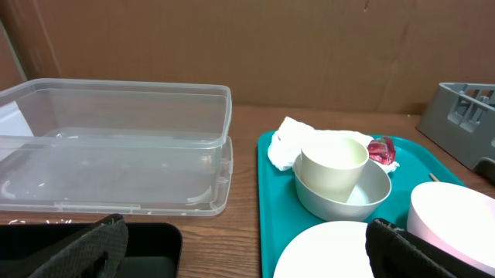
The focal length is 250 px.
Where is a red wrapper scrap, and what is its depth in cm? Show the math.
Position in the image: (380, 147)
Edges: (378, 138), (385, 164)
Span in the image = √((385 - 378)² + (164 - 138)²) = 27 px
Physical span ≈ 4.3 cm
Distance from the camera = focal length · physical span / span in the image = 250 · 4.3 / 27 = 39.8 cm
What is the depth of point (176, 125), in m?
0.449
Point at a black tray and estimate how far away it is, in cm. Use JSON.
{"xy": [151, 258], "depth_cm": 25.0}
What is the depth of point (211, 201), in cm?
33.3
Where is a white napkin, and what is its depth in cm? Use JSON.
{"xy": [291, 134], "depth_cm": 44.2}
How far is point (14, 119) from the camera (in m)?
0.355
